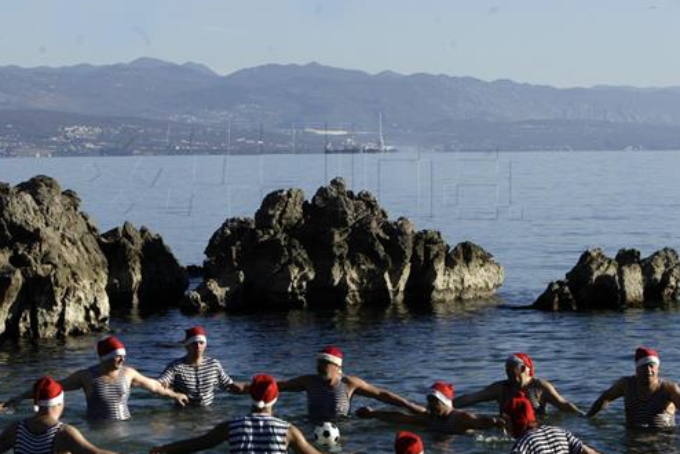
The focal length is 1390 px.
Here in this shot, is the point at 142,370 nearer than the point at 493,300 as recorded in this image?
Yes

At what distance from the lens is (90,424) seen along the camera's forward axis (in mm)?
26688

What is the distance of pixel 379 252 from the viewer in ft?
162

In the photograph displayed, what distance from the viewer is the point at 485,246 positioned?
8041 cm

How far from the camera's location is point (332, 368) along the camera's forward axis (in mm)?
26092

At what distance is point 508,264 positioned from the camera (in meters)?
68.7

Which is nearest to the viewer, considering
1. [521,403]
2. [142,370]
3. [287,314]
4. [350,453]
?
[521,403]

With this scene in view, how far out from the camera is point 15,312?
39.4m

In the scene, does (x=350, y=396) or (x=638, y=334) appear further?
(x=638, y=334)

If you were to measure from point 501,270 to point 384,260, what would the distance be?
7.25 metres

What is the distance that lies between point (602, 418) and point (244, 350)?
45.9 ft

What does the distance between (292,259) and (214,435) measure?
93.8ft

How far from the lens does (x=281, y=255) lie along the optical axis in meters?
48.3

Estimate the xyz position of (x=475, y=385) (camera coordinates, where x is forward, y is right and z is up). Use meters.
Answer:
(33.98, 3.28, -3.85)

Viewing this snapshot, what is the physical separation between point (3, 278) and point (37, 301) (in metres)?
2.27

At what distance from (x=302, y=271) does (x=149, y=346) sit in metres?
8.96

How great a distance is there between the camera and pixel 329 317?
151 ft

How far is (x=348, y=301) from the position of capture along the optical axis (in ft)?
159

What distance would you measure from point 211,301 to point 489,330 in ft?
32.5

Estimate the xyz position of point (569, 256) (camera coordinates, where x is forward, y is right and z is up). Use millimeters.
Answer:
(73991, 12110, -1554)

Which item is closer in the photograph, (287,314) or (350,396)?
(350,396)

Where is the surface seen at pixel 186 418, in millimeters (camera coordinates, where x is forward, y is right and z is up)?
(27927, -3082, -3853)

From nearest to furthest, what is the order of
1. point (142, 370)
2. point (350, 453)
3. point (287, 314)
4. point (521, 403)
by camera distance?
point (521, 403)
point (350, 453)
point (142, 370)
point (287, 314)
